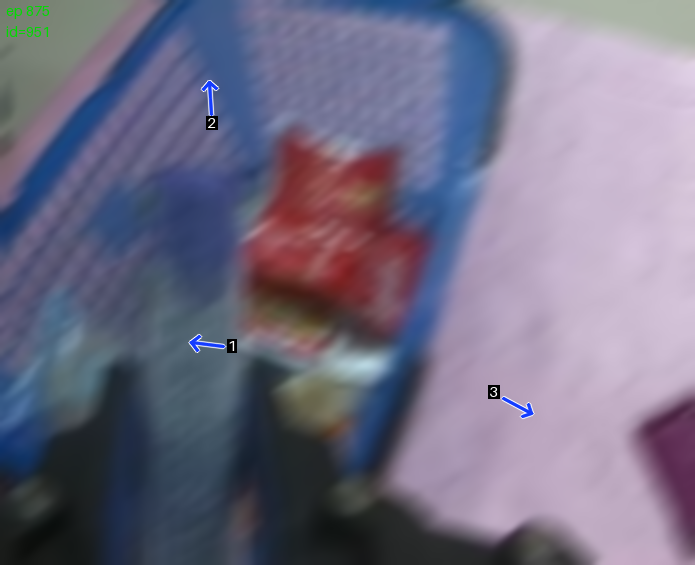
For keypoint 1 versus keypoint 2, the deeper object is keypoint 2.
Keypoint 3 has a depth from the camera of 11.4 in.
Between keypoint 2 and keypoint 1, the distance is 9.9 in.
